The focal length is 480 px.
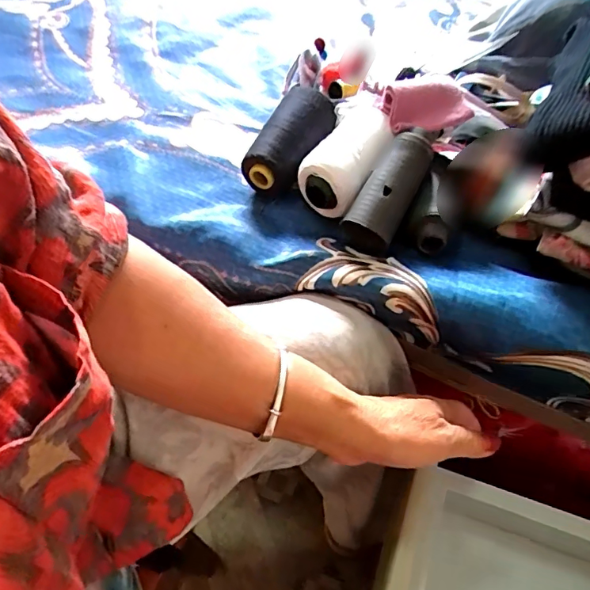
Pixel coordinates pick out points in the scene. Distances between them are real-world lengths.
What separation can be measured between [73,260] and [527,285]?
313mm

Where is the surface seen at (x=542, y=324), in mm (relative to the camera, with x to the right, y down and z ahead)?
(176, 21, 339)

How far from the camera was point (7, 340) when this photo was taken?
201 mm

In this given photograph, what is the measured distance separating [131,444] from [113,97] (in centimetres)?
40.4

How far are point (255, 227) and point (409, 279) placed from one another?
0.486 feet

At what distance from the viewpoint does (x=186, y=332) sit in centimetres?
29.3

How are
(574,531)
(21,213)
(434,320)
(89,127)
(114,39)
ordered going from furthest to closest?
1. (114,39)
2. (89,127)
3. (574,531)
4. (434,320)
5. (21,213)

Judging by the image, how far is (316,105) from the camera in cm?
45.4

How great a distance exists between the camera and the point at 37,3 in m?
0.67

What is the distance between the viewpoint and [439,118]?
16.35 inches

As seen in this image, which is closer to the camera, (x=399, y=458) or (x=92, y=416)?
(x=92, y=416)

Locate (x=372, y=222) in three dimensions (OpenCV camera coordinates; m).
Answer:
(0.060, -0.056, 0.372)

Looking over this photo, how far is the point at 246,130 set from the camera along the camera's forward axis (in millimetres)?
504

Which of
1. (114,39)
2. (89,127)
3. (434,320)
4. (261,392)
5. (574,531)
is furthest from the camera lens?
(114,39)

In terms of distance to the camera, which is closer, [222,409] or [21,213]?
[21,213]

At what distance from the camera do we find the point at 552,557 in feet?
1.45

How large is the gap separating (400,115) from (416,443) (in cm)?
26.8

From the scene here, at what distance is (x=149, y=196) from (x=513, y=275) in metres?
0.33

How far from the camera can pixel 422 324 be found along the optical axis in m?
0.36

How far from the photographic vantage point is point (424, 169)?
15.66 inches

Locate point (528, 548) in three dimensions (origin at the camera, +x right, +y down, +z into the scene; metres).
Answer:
(0.220, 0.238, 0.445)

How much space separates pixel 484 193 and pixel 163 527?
351 mm

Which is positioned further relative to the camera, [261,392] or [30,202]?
[261,392]
